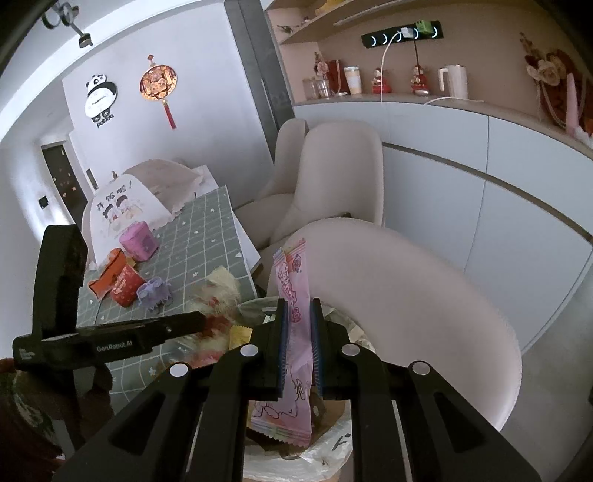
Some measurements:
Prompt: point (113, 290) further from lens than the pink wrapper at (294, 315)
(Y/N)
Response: Y

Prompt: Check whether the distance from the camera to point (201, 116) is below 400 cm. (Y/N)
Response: Y

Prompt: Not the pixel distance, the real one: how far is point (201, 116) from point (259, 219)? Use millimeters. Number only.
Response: 1405

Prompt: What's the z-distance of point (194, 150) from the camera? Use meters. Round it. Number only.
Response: 1.93

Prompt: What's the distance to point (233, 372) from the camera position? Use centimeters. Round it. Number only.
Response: 6

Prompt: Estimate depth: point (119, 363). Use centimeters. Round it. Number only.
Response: 28

